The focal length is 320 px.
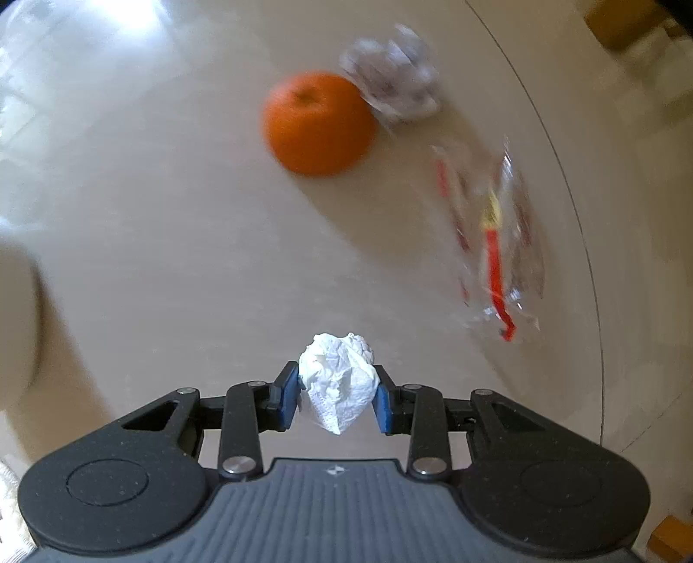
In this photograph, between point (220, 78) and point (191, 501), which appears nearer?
point (191, 501)

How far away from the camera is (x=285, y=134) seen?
0.203 meters

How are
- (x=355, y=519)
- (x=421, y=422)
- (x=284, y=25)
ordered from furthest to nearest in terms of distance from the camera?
(x=284, y=25)
(x=421, y=422)
(x=355, y=519)

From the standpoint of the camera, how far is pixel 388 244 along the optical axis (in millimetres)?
236

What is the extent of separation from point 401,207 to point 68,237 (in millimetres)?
300

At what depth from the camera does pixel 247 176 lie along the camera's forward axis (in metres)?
0.228

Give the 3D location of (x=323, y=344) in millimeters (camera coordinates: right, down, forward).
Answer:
(-2, 18, 125)

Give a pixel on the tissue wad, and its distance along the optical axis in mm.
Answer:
[339,379], 119 mm

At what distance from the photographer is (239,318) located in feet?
0.804

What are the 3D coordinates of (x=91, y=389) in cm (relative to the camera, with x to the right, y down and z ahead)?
(-23.6, 8.9, 25.1)

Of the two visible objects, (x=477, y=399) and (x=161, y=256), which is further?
(x=161, y=256)

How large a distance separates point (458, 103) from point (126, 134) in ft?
0.936

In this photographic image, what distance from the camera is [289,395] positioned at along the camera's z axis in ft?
0.365

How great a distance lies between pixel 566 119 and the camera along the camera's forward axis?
0.213 metres

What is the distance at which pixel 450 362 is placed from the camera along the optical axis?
0.247m

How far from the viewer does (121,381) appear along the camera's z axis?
0.822 feet

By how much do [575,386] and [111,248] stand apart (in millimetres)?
455

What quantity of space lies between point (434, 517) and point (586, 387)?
0.326m
